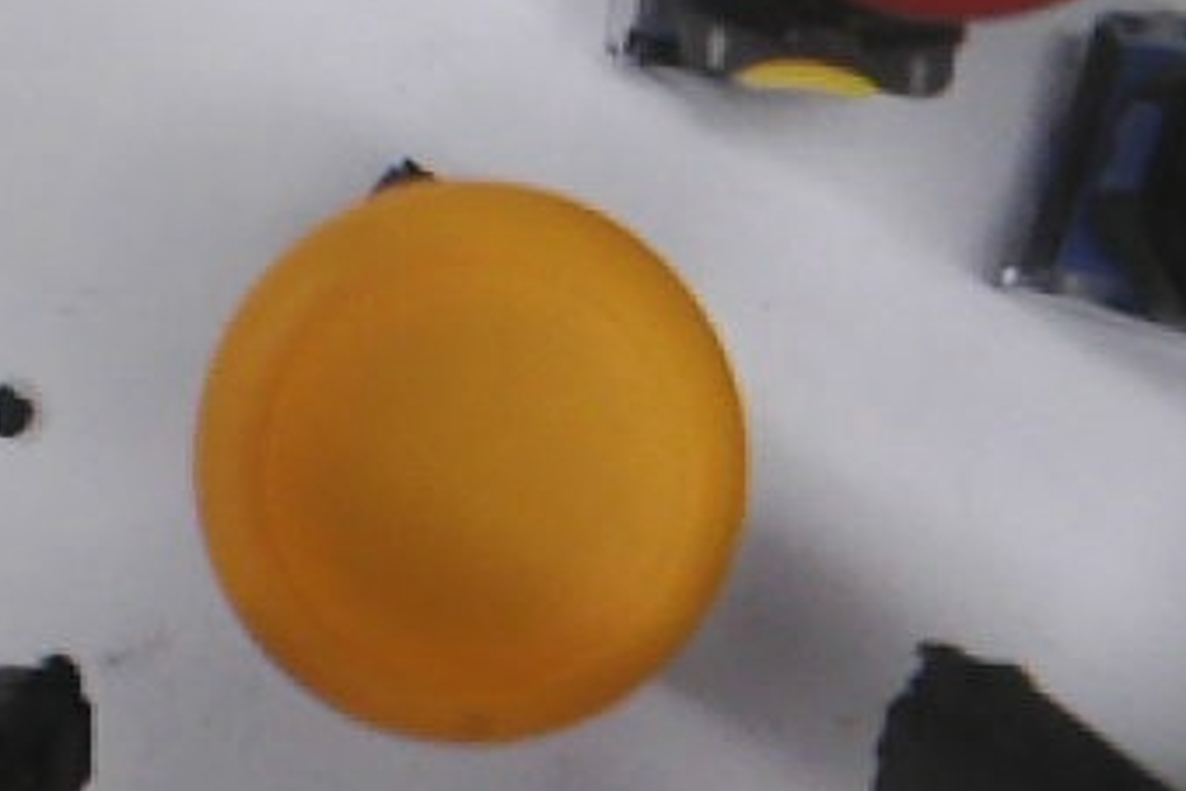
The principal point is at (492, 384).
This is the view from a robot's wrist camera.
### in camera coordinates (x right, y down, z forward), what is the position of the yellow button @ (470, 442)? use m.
(-0.002, 0.004, 0.116)

